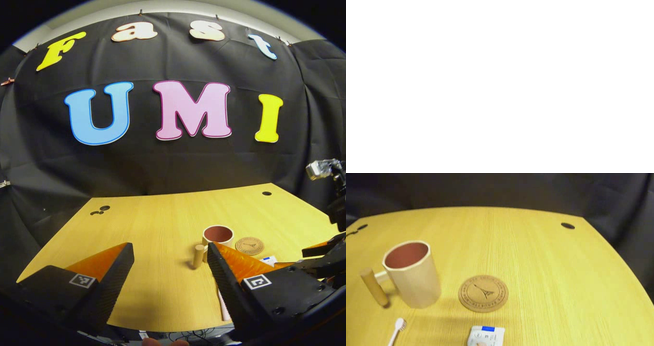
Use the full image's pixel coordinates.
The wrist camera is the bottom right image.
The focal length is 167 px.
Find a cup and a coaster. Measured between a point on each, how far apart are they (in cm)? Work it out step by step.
Cup: at (415, 276), depth ≈ 22.4 cm
Coaster: at (483, 293), depth ≈ 31.1 cm
Gap in the image plane ≈ 10.1 cm
Depth gap = 31.1 - 22.4 = 8.7 cm
Total distance = √(gap in the image plane² + depth gap²) = √(10.1² + 8.7²) = 13.3 cm
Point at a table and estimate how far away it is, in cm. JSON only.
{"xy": [558, 300], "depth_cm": 29.7}
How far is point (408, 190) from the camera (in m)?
0.54
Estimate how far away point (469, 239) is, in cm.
46.0
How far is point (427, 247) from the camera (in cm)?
24.3
